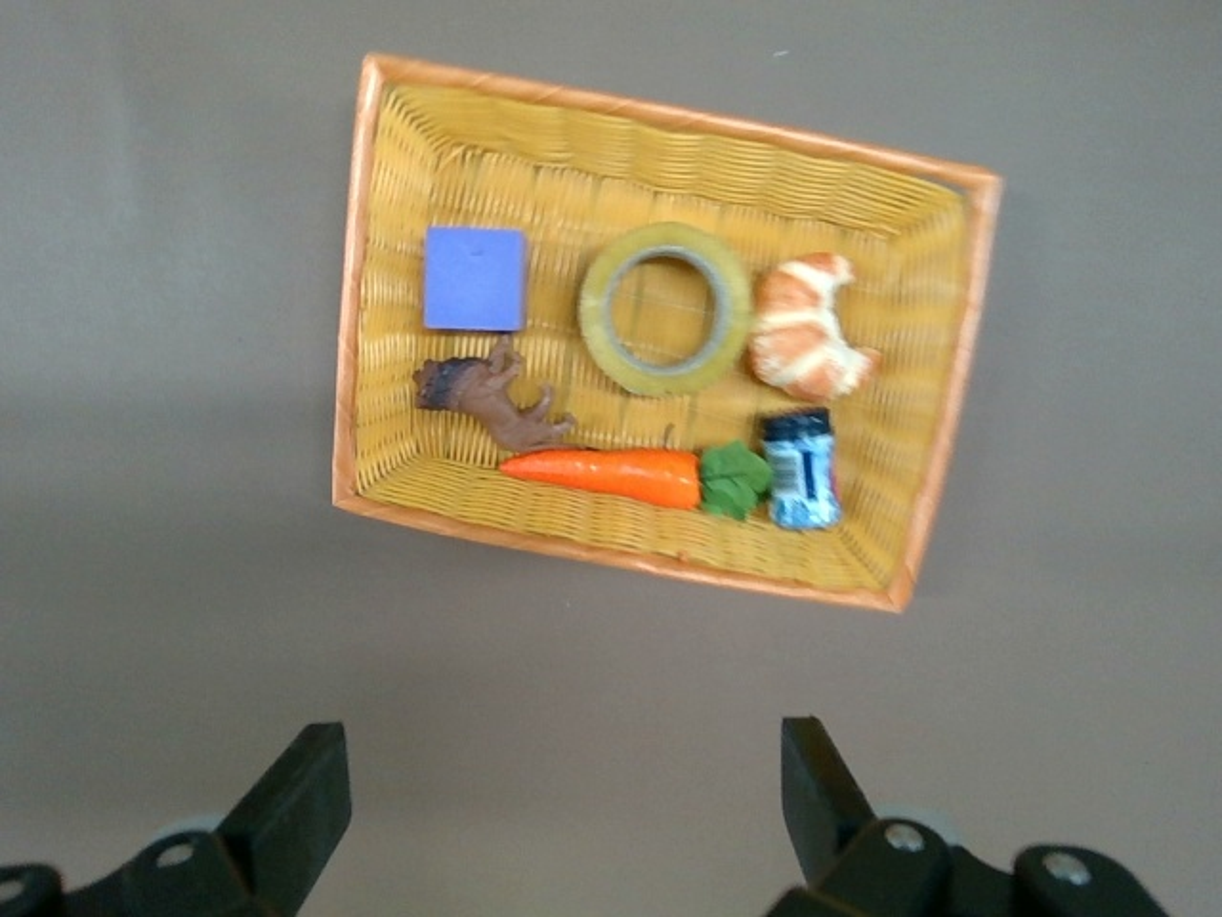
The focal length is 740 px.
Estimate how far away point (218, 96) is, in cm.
50.4
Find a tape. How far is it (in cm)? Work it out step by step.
Pixel: (659, 239)
Edge pixels: (579, 308), (751, 308)
Size in pixels = 751 − 579 = 172 px
True size ≈ 11.2 cm
Distance from the camera = focal length × true size / size in pixels = 740 × 11.2 / 172 = 48.2 cm
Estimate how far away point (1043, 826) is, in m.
0.590
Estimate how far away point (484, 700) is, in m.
0.574
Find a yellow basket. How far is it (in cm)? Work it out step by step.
Pixel: (455, 148)
Edge pixels: (344, 282), (964, 394)
Size in pixels = √((964 − 344)² + (394 − 282)²) = 630 px
True size ≈ 40.0 cm
Distance from the camera = focal length × true size / size in pixels = 740 × 40.0 / 630 = 47.0 cm
